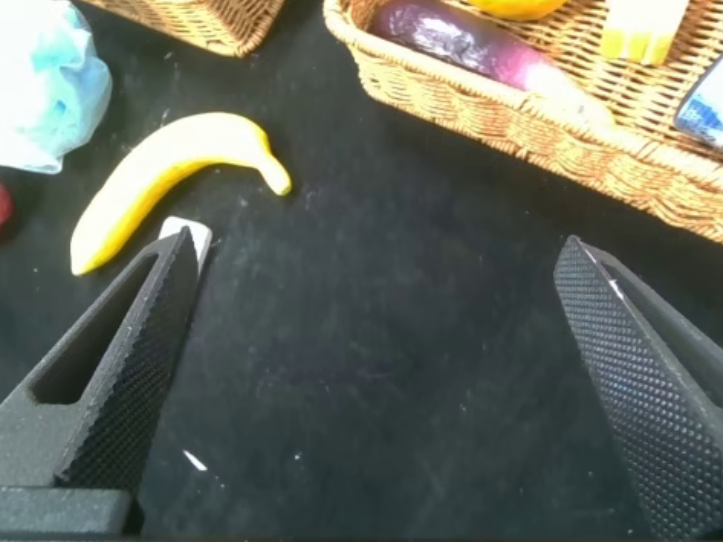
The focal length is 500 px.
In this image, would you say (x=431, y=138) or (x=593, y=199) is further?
(x=431, y=138)

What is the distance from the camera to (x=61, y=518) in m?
0.059

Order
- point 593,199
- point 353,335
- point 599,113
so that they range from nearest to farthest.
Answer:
point 599,113
point 593,199
point 353,335

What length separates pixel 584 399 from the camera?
0.849ft

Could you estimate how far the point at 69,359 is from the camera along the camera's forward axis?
0.083 meters

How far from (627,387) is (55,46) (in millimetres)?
415

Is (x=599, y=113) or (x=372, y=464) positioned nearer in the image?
(x=599, y=113)

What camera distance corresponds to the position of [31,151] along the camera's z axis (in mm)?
367

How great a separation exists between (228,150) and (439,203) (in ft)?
0.491

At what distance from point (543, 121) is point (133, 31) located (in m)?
0.372

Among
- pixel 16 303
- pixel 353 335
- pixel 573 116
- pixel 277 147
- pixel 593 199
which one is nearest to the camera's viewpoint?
pixel 573 116

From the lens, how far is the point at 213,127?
342mm

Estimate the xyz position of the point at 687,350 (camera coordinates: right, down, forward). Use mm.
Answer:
(58, 14, 90)

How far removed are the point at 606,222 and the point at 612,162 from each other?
42mm

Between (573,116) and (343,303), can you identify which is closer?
(573,116)

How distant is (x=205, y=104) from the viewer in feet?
1.264

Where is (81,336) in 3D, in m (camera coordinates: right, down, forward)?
(-0.050, 0.012, 0.086)

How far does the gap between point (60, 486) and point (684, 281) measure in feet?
0.922

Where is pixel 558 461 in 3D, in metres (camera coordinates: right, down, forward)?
(0.100, 0.098, 0.256)

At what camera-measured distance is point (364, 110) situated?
0.338 m

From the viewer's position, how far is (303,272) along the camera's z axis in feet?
1.074

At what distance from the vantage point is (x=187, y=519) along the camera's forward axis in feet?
1.037

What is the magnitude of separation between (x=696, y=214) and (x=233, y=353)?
0.274 metres
